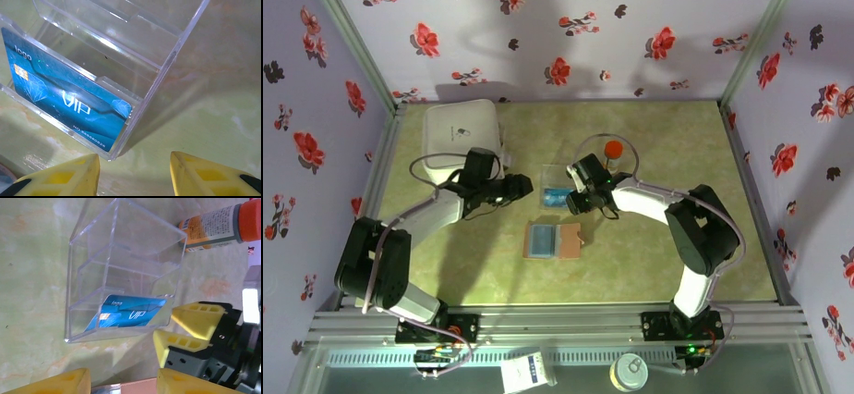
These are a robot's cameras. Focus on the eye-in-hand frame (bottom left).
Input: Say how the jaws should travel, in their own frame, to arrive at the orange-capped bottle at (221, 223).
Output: 130 millimeters to the right / 39 millimeters up / 217 millimeters forward
